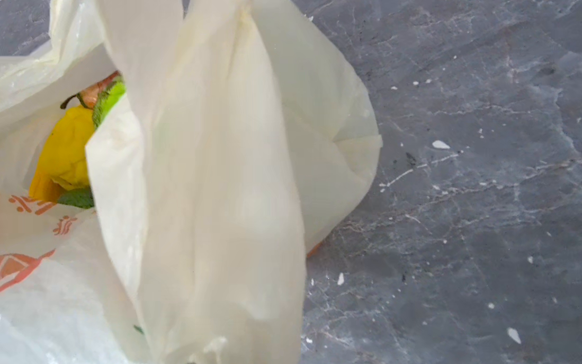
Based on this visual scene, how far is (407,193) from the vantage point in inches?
9.87

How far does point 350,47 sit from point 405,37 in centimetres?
3.8

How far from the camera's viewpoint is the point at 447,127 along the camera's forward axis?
0.26 metres

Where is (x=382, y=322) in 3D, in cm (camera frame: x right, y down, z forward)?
(5.0, 7.7, 22.7)

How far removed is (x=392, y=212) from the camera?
0.814 ft

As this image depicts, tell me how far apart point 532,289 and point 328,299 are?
0.10m

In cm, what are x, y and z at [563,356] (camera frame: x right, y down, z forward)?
(12.6, 7.9, 20.9)

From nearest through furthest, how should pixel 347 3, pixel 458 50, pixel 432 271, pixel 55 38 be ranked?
pixel 55 38 → pixel 432 271 → pixel 458 50 → pixel 347 3

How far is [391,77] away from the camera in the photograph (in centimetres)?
28.2

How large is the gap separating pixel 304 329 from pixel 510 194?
0.458 ft

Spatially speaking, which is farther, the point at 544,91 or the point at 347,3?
the point at 347,3

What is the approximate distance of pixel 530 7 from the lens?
0.28 meters

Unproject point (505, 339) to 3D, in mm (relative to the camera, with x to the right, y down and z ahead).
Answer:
(106, 76, 215)

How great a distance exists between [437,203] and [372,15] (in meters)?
0.15

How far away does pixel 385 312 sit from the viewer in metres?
0.23

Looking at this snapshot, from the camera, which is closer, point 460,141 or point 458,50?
point 460,141

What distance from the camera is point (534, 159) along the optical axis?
0.24 meters

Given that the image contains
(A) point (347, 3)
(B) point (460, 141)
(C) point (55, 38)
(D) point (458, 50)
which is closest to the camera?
(C) point (55, 38)

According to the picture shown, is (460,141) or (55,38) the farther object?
(460,141)

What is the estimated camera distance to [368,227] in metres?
0.25

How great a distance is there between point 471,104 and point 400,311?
132mm

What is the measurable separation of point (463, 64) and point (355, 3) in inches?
3.83

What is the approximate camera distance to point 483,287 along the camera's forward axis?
225mm
